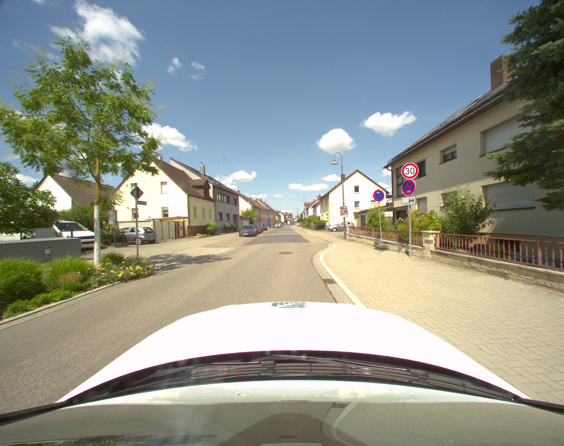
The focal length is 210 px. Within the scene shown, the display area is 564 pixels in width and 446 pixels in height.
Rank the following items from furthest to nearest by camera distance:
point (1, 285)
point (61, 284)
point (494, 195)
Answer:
point (494, 195) > point (61, 284) > point (1, 285)

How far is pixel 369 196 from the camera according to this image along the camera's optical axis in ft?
122

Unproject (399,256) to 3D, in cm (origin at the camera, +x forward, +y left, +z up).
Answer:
(855, -462, -137)

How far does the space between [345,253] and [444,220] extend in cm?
541

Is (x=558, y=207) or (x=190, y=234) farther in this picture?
(x=190, y=234)

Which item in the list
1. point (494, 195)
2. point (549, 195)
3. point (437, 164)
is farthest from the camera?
point (437, 164)

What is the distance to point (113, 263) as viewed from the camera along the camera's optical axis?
23.0ft

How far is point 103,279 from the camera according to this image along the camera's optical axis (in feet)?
20.0

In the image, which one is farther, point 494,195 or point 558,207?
point 494,195

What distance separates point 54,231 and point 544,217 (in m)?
21.4

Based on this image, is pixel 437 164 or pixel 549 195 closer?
pixel 549 195

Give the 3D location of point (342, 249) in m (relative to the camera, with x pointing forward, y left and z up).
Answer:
(11.67, -3.11, -1.51)

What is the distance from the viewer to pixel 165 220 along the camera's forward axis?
81.3 feet

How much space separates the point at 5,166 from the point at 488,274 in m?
18.2

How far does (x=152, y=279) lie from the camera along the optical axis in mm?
6608

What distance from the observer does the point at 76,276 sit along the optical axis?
529 centimetres

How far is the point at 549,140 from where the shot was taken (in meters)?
4.27

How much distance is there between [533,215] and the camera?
333 inches

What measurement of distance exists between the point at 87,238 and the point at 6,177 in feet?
15.0

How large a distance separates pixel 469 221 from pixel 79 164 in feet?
51.1

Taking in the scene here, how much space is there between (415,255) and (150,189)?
27.5 meters

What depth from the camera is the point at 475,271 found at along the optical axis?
566cm

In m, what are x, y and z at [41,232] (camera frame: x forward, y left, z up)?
(9.83, 11.38, -0.50)
